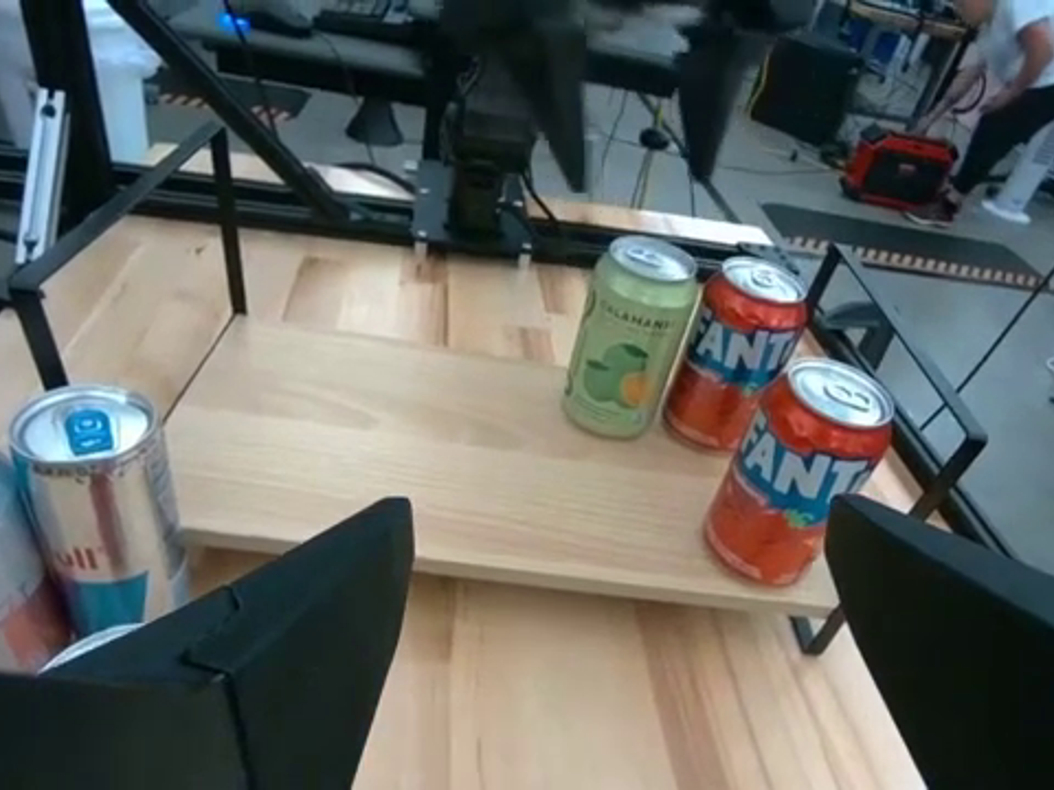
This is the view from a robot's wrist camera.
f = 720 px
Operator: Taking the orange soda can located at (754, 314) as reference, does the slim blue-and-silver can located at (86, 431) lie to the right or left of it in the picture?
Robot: left
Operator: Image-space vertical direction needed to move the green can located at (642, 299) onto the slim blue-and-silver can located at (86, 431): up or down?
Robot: down
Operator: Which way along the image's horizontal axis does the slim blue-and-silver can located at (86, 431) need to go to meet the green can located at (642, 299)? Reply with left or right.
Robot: right
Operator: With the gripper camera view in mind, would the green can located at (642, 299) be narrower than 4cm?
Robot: no
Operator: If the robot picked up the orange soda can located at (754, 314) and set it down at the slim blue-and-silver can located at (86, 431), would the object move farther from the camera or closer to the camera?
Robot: closer
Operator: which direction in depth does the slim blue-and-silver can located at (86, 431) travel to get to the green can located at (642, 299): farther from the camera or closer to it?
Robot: farther
